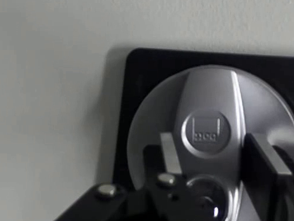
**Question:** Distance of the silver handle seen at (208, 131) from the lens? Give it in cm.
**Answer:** 17.2

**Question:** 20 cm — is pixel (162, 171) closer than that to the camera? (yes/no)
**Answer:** Yes.

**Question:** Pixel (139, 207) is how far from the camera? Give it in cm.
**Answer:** 12.0

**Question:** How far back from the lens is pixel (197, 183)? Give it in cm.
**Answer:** 17.0

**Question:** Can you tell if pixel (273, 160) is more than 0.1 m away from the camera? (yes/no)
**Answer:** Yes.

